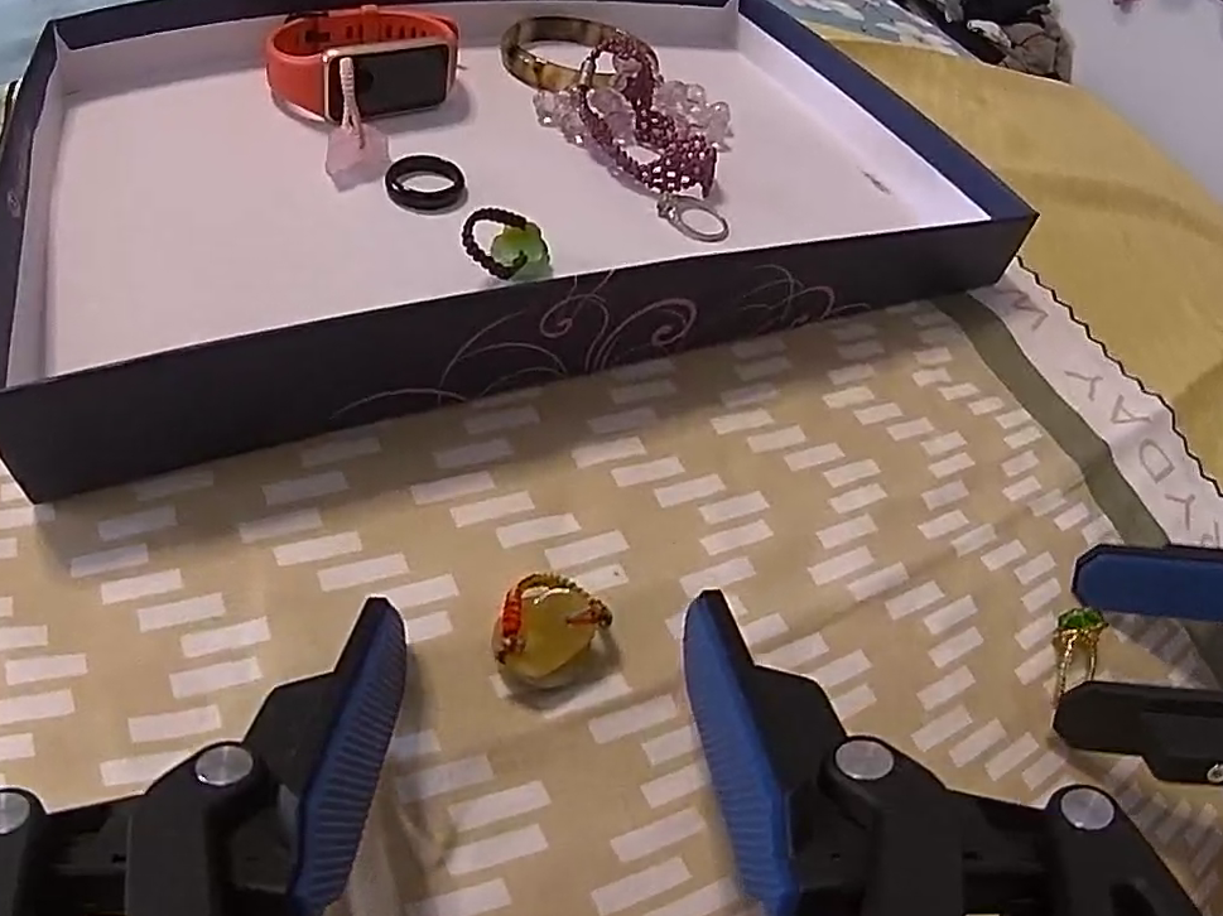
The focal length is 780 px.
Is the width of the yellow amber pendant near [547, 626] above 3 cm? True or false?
false
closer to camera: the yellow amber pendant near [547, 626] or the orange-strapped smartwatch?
the yellow amber pendant
